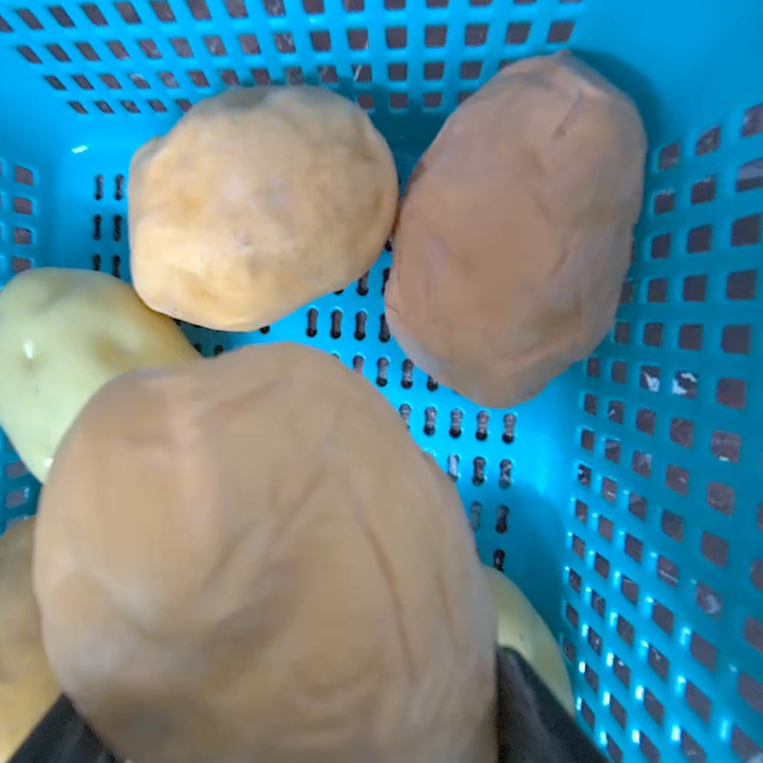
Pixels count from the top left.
the lumpy orange oval potato seen at (x=527, y=185) how wide
Use cm.
=> 5.9 cm wide.
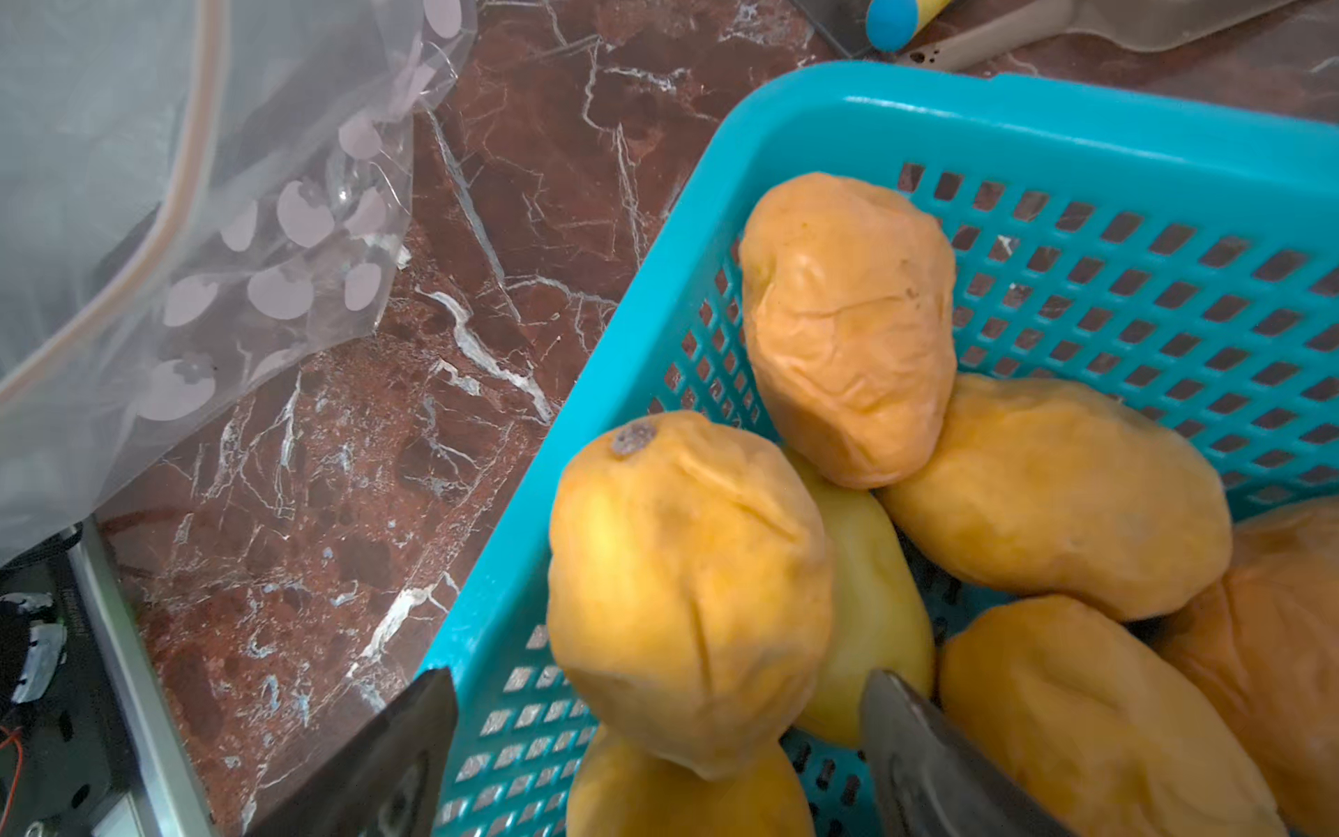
the bright yellow wrinkled potato seen at (x=690, y=570) how wide
Use cm.
=> 5.4 cm wide.
